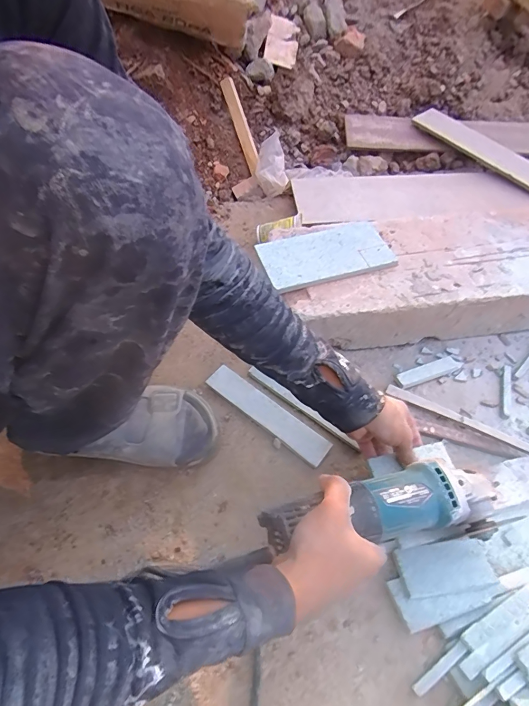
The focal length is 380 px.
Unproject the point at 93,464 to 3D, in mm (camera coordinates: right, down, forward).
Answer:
(-229, 150, 504)

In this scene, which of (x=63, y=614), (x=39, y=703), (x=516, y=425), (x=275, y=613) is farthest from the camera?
(x=516, y=425)

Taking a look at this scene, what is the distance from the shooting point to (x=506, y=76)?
1.031 meters

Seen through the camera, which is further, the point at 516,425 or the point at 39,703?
the point at 516,425

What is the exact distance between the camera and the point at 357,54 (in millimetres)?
964

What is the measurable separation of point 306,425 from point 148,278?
393 millimetres

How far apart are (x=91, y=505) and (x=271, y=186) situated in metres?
0.720

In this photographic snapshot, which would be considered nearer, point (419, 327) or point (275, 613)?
point (275, 613)

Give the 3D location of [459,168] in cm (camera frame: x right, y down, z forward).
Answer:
(48.1, -45.6, 93.1)

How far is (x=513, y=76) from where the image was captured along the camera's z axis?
103.2cm

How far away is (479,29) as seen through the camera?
1075 mm

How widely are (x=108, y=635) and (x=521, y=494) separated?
46.0cm

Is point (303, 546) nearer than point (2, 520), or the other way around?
point (303, 546)

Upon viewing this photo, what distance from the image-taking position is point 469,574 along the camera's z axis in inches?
16.31

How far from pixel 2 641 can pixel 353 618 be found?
1.135ft

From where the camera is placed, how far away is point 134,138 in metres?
0.153

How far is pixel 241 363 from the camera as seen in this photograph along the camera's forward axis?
593mm

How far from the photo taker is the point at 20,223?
0.438ft

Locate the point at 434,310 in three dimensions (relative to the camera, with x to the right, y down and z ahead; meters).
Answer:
(0.249, -0.063, 0.554)

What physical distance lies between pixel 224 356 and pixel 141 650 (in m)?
0.419

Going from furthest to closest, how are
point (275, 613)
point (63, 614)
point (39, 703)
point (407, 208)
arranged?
1. point (407, 208)
2. point (275, 613)
3. point (63, 614)
4. point (39, 703)

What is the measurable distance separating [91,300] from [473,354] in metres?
0.611

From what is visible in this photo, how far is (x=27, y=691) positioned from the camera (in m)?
0.187
